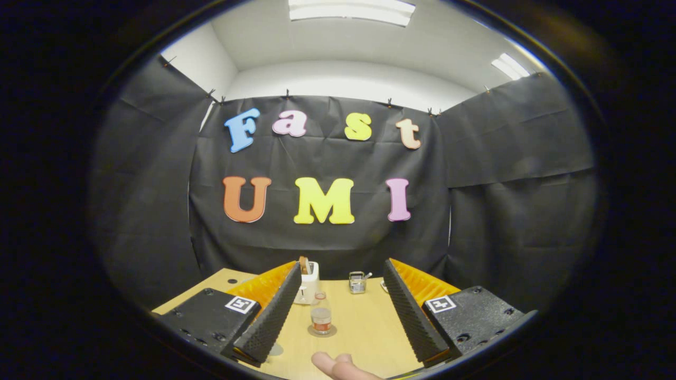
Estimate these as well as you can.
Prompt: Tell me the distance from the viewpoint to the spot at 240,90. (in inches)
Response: 45.3

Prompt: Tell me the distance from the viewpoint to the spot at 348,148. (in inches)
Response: 42.8

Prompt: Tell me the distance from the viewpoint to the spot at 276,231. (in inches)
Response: 37.5

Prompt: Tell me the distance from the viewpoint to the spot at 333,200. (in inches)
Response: 40.0

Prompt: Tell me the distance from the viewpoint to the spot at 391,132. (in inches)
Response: 45.1

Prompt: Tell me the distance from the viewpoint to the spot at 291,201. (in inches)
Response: 39.1

